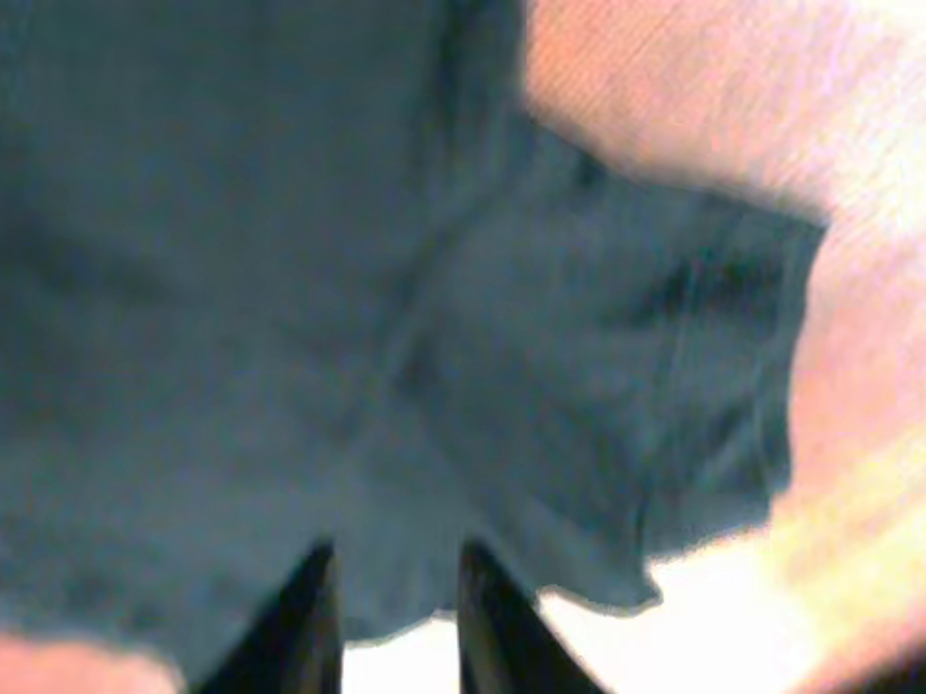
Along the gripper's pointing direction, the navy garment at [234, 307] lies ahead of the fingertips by 0.091 meters.
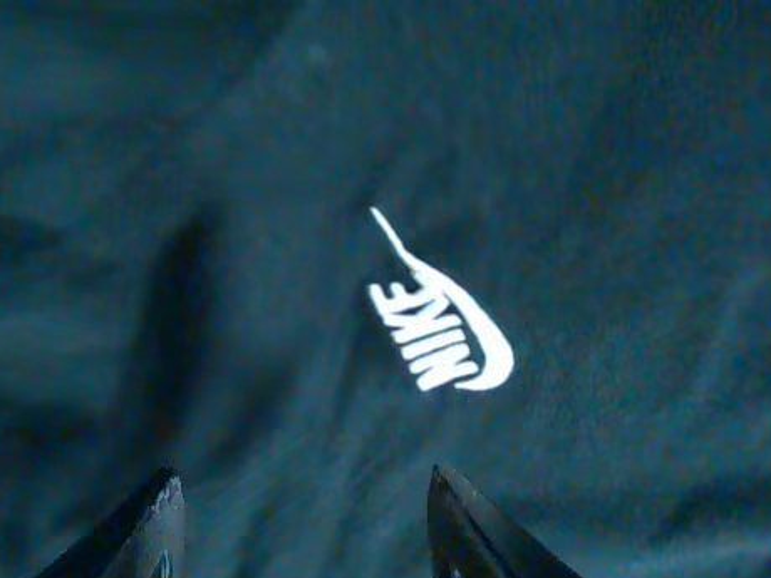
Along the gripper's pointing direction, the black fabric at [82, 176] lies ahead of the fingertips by 0.032 meters.
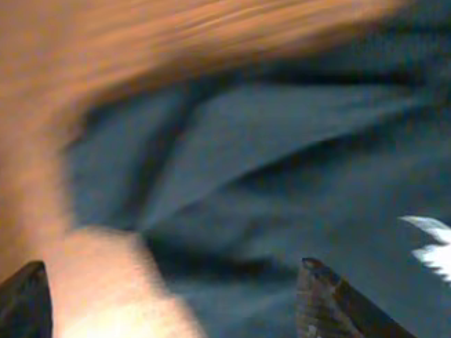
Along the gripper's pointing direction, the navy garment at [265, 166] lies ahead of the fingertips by 0.096 meters.
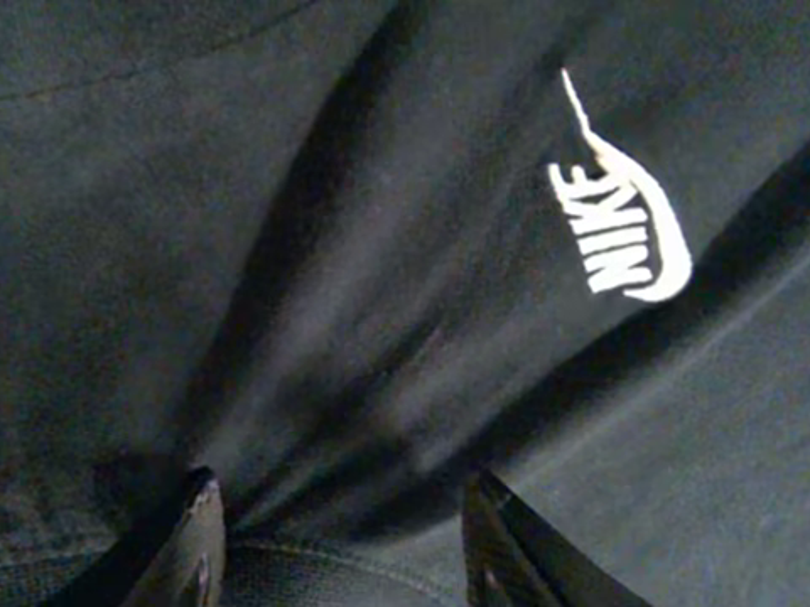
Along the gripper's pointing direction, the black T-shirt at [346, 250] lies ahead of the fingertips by 0.027 meters.
